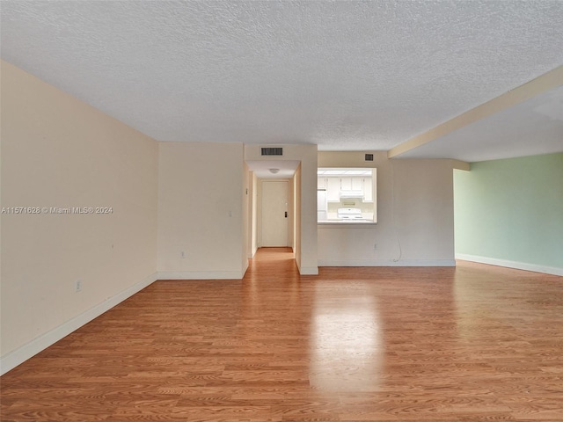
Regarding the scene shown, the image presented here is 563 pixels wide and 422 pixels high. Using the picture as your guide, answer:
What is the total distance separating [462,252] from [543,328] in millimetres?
4343

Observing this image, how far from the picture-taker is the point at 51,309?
2.46 meters

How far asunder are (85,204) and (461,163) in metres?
7.19

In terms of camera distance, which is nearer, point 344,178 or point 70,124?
point 70,124

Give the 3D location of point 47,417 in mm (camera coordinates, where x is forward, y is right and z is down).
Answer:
(1583, -1383, 1217)

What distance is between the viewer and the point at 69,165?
2705 millimetres

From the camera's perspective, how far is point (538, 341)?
249 cm

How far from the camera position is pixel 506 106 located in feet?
9.07

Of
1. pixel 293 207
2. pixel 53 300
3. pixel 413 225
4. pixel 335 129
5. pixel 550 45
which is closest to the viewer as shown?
pixel 550 45

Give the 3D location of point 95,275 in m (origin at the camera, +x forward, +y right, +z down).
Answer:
(3.06, -2.12, 0.74)

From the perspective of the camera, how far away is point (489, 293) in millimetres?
3963

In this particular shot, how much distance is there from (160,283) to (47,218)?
7.68 feet

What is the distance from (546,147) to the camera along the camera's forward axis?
184 inches

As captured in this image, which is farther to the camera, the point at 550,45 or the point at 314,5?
the point at 550,45

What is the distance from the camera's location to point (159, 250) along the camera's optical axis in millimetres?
4711

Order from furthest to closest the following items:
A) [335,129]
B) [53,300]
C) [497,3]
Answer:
[335,129] → [53,300] → [497,3]

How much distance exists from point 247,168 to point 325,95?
3.15 m

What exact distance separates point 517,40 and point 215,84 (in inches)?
92.6

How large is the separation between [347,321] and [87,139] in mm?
3486

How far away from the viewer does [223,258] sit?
4.78 meters

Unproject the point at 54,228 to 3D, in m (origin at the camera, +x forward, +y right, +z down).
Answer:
(2.52, -2.13, 0.16)

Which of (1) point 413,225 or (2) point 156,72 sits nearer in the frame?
(2) point 156,72

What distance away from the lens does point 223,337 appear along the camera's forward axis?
2.58m
